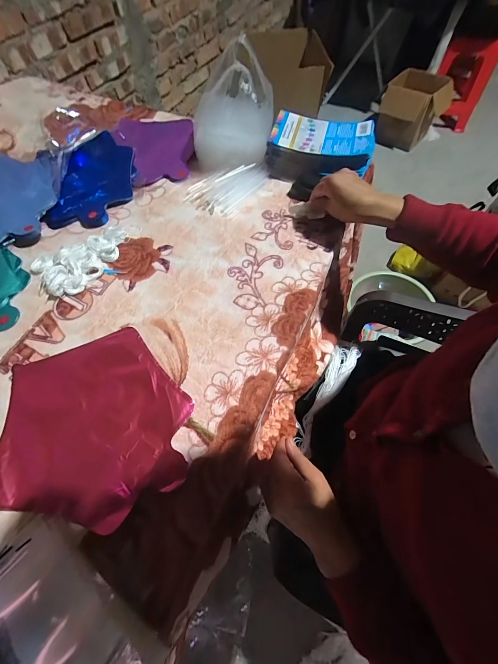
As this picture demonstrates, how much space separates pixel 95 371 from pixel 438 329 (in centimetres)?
63.1

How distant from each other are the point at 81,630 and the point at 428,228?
0.60 m

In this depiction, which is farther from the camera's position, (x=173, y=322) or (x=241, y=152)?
(x=241, y=152)

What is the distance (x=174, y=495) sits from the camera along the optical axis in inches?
12.03

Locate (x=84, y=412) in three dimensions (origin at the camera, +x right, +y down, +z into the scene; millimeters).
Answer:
(-204, 100, 350)

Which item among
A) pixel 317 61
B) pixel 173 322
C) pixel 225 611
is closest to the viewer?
pixel 173 322

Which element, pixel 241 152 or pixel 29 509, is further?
pixel 241 152

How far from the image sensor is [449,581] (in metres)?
0.26

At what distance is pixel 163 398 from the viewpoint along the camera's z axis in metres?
0.36

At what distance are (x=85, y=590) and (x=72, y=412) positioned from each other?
178 millimetres

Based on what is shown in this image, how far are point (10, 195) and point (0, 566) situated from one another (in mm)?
597

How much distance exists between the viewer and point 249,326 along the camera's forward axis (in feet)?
1.35

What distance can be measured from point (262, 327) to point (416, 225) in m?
0.27

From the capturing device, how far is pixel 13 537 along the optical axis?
0.28 m

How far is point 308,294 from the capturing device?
43.2 centimetres

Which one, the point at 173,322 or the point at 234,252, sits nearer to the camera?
the point at 173,322

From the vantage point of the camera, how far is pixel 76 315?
0.43 meters

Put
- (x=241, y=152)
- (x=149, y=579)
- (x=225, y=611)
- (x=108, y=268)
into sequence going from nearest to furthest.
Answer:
1. (x=149, y=579)
2. (x=108, y=268)
3. (x=241, y=152)
4. (x=225, y=611)

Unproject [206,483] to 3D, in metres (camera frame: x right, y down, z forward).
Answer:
(-0.048, 0.169, 0.316)

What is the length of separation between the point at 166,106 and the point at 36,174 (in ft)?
3.40

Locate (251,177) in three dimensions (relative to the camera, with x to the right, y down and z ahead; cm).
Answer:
(0.5, -30.1, 55.0)

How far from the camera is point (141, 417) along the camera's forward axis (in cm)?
34.9

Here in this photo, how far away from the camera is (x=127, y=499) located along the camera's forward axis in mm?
304
